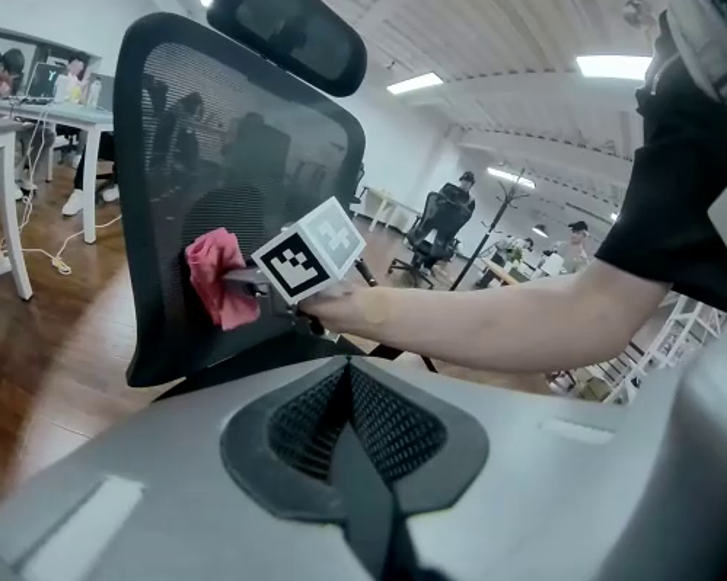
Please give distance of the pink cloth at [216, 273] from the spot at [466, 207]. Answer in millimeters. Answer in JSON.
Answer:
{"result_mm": 2162}
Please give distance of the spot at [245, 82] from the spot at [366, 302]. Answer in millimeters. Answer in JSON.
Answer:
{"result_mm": 346}
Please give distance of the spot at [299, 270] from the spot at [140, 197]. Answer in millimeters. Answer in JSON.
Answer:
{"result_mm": 200}
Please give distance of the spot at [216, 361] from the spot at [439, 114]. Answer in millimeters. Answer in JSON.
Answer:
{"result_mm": 4863}
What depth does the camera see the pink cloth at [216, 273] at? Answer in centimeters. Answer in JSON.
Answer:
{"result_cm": 25.4}
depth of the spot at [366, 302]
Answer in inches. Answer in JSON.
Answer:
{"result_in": 9.2}
